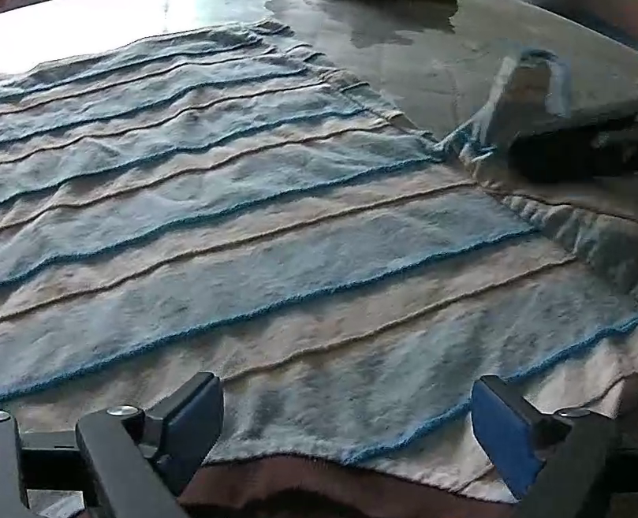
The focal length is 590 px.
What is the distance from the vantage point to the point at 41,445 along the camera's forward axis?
3.54 inches

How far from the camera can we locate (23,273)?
226 millimetres

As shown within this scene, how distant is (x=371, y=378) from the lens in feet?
0.640

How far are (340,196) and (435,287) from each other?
0.232ft

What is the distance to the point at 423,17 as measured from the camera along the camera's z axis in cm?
52.8

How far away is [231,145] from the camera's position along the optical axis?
0.310 metres

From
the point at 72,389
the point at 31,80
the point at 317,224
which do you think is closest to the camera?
the point at 72,389

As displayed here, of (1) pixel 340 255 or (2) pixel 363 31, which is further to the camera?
(2) pixel 363 31

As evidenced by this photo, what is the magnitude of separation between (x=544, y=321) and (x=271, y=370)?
10.9cm

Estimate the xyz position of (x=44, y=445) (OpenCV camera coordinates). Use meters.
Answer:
(-0.048, 0.033, 0.091)

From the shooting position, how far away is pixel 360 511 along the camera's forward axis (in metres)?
0.154

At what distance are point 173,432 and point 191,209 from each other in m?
0.172

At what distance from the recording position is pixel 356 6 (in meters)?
0.541

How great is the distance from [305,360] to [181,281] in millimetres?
62

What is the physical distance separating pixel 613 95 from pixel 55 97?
0.426 m

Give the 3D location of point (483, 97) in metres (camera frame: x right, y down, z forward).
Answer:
(0.115, -0.114, 0.393)

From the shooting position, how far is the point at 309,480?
0.161 m

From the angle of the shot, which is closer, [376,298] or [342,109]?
[376,298]

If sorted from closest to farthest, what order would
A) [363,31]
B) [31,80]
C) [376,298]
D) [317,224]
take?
1. [376,298]
2. [317,224]
3. [31,80]
4. [363,31]

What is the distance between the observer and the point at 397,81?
1.307 feet

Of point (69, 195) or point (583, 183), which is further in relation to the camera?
point (69, 195)

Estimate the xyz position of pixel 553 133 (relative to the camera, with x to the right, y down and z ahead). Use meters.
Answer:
(0.065, -0.035, 0.151)

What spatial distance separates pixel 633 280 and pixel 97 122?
30.5 centimetres
